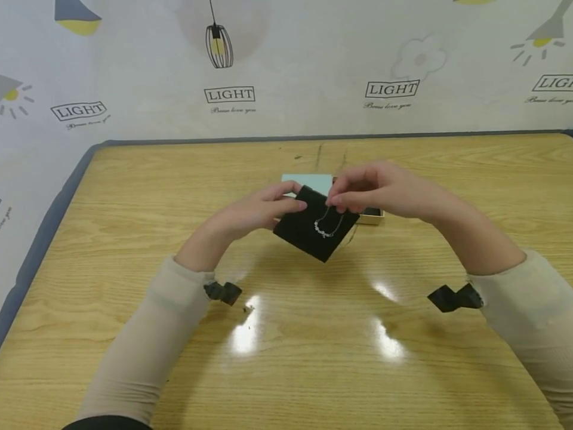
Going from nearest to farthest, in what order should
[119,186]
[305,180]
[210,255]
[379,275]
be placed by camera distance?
[210,255] < [379,275] < [305,180] < [119,186]

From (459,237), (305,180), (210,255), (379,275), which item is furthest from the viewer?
(305,180)

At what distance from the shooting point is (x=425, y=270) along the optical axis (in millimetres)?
478

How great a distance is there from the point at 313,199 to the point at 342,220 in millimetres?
47

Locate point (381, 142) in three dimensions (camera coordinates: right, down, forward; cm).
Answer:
(19.5, -16.5, 62.9)

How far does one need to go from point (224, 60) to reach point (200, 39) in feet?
0.157

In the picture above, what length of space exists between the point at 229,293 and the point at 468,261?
273 millimetres

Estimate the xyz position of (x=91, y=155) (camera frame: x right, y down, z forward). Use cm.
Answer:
(-42.2, -14.4, 62.5)

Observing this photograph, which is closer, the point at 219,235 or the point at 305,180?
the point at 219,235

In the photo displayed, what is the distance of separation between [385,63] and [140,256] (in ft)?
1.793

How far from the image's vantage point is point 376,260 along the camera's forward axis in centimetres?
48.8

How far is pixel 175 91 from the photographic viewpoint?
1.763 feet

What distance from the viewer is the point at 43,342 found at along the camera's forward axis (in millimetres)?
425

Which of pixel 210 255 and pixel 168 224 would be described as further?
pixel 168 224

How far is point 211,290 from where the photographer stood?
0.348 metres

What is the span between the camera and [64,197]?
1.857 feet

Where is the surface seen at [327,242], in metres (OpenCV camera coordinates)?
(0.053, 0.040, 0.391)

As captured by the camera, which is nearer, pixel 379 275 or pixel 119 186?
pixel 379 275

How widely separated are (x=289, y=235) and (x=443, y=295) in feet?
0.625

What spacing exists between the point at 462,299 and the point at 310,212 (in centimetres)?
19.4

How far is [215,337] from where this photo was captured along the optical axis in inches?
16.77

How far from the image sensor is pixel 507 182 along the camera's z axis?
565mm

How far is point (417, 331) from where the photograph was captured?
0.428 m
